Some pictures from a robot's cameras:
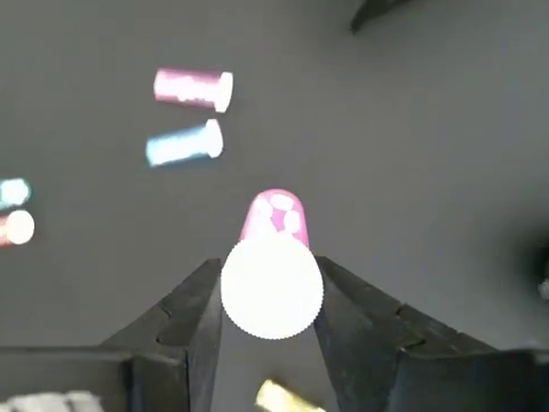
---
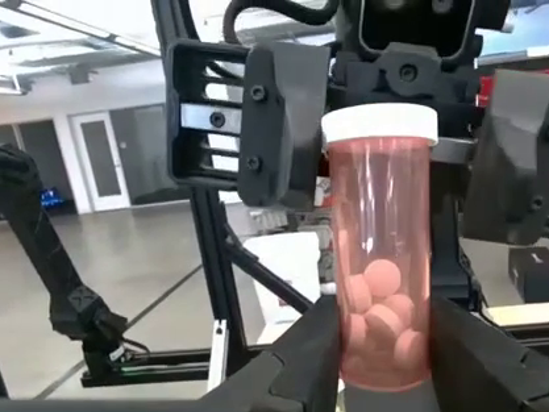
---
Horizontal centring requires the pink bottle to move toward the left.
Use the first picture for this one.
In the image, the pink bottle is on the left.
